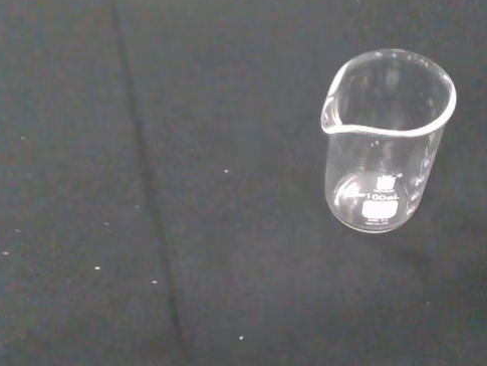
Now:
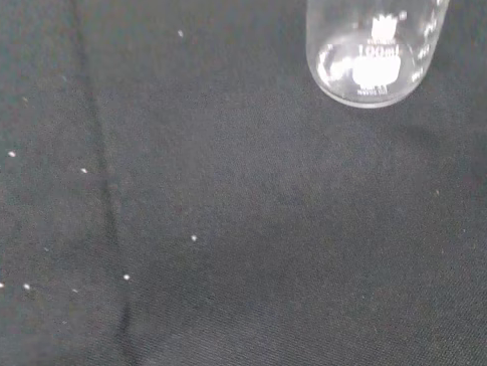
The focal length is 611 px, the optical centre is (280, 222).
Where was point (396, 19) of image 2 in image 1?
[394, 177]
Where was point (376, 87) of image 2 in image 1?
[379, 220]
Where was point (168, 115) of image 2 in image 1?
[218, 238]
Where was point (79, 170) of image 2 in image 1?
[151, 282]
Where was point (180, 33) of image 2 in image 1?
[226, 171]
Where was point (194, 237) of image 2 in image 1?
[241, 337]
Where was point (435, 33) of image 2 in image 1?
[423, 182]
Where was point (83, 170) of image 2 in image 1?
[154, 282]
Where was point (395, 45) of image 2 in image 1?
[393, 193]
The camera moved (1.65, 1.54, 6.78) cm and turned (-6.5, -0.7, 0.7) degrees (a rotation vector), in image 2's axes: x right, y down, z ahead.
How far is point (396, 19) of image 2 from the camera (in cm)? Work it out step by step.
Same point in image 1: (394, 177)
Lens distortion: small
Corrected for the turn = (394, 177) rotated by (6.5, 0.7, -0.7) degrees = (403, 105)
Disparity in y = 105 - 19 = 86 px
Pixels from centre = 105 - 222 = -117 px
Depth = (focal length * move down - pixels from centre * move ahead) / disparity = (611 * 1.54 - (-117) * 6.78) / 86 = (940.94 - (-793.26)) / 86 = 1734.2 / 86 = 20.2 cm
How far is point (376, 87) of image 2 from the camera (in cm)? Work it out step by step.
Same point in image 1: (379, 220)
Lens distortion: small
Corrected for the turn = (379, 220) rotated by (6.5, 0.7, -0.7) degrees = (387, 149)
Disparity in y = 149 - 87 = 62 px
Pixels from centre = 149 - 222 = -73 px
Depth = (focal length * move down - pixels from centre * move ahead) / disparity = (611 * 1.54 - (-73) * 6.78) / 62 = (940.94 - (-494.94)) / 62 = 1435.88 / 62 = 23.2 cm
